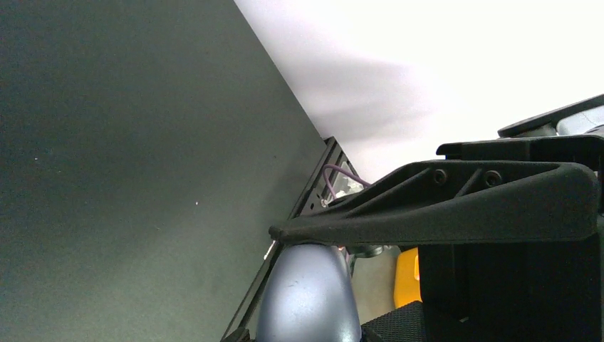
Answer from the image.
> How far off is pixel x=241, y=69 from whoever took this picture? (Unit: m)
0.536m
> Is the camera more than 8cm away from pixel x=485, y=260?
yes
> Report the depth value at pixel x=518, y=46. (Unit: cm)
53.6cm
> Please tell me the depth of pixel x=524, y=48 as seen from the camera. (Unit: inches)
21.1in
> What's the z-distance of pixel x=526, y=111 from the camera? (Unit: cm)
59.7cm
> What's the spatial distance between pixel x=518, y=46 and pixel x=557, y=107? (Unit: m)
0.146m
